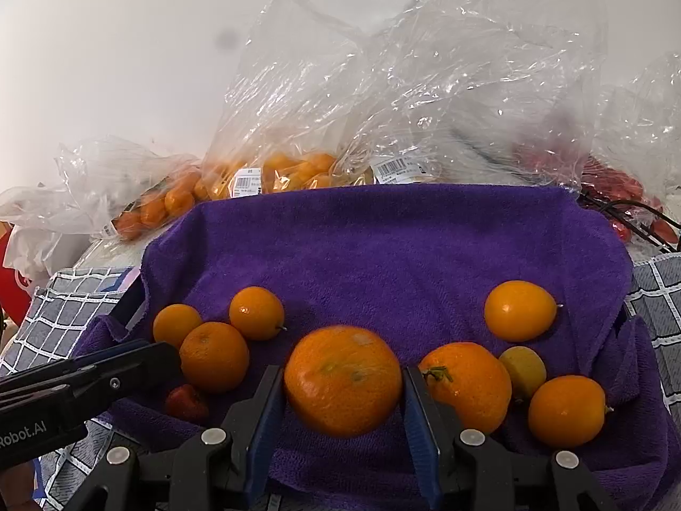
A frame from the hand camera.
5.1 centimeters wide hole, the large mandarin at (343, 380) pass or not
yep

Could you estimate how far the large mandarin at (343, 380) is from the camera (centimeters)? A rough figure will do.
The depth is 10 centimeters.

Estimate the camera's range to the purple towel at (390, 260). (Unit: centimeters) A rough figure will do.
I'd estimate 22 centimeters.

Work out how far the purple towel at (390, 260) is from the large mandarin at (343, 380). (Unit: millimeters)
Around 138 millimeters.

